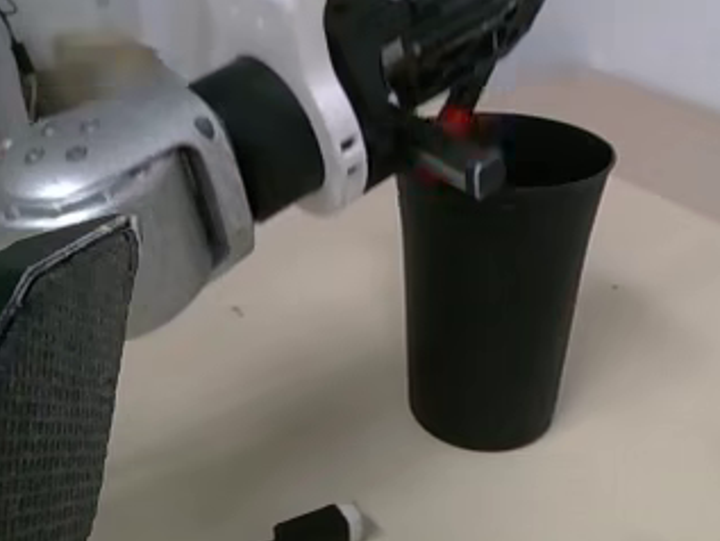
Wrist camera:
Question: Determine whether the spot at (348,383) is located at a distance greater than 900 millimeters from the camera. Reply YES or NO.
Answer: NO.

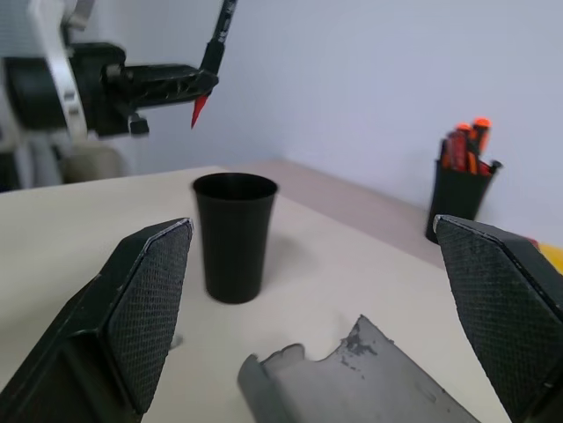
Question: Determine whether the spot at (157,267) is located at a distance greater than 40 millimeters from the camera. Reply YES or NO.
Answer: YES.

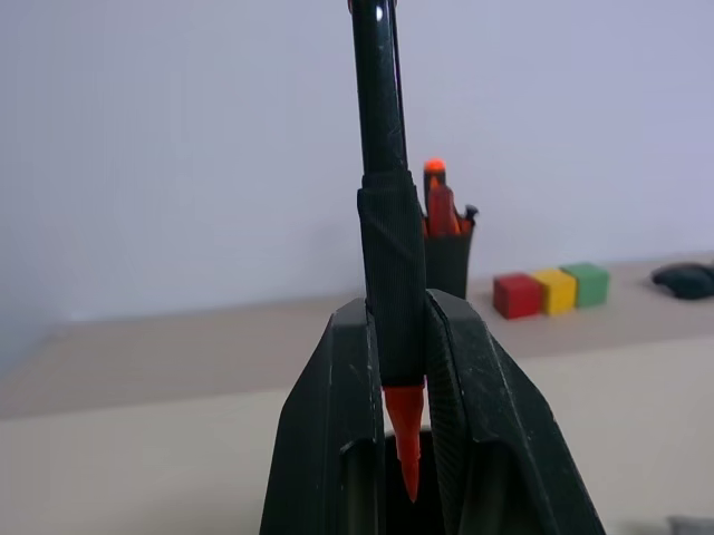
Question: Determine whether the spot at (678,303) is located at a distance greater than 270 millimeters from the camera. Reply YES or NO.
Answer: YES.

